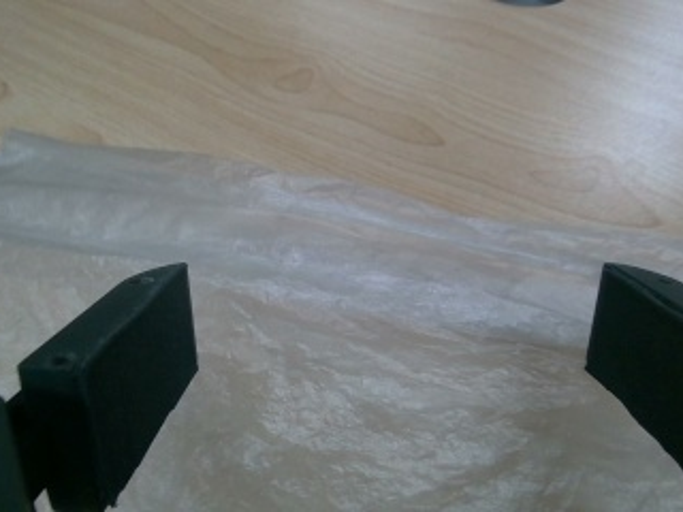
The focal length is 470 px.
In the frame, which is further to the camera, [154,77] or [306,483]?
[154,77]

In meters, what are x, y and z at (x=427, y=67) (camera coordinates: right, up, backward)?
(0.032, 0.069, -0.168)

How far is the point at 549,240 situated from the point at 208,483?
0.355ft

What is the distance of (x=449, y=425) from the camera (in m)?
0.11

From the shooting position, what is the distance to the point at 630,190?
0.14m

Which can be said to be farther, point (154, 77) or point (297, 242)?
point (154, 77)

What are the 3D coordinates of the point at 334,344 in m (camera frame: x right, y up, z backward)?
(-0.002, -0.023, -0.119)

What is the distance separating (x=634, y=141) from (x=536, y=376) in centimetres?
8.8

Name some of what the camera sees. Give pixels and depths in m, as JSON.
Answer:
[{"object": "bag", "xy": [348, 321], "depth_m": 0.122}]

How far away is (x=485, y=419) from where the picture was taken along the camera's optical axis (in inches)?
4.25

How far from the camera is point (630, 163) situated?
142 mm

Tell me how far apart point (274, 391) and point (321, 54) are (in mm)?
124

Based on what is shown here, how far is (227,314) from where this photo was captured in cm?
12.4

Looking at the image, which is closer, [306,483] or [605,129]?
[306,483]

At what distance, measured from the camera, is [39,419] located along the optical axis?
6.1cm

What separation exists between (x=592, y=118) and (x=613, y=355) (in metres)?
0.10

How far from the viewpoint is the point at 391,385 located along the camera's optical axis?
0.11m

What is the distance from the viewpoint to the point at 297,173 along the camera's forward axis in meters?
0.15
